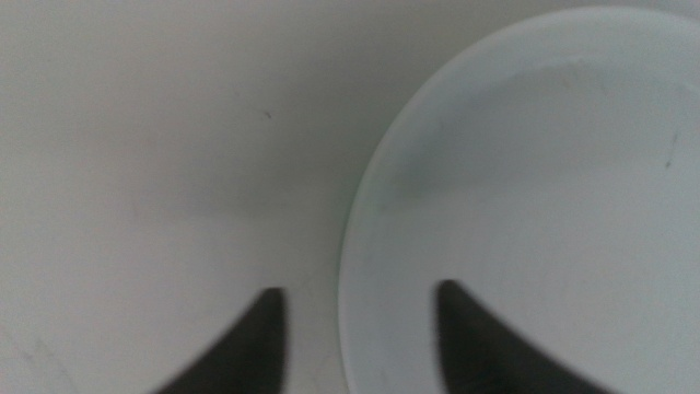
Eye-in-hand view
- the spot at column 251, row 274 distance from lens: 0.16 metres.
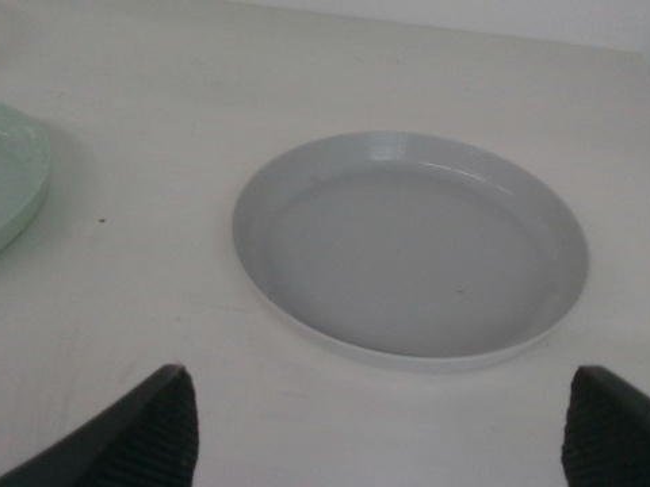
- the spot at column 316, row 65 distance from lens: 0.50 metres.
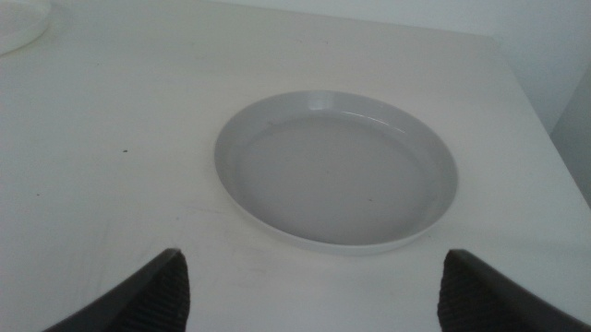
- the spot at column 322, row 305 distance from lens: 0.24 metres.
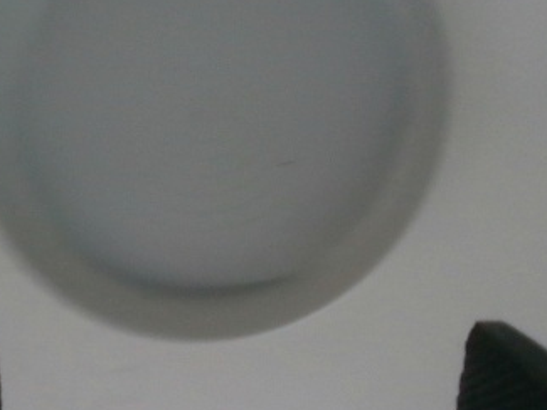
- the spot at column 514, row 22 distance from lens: 0.31 metres.
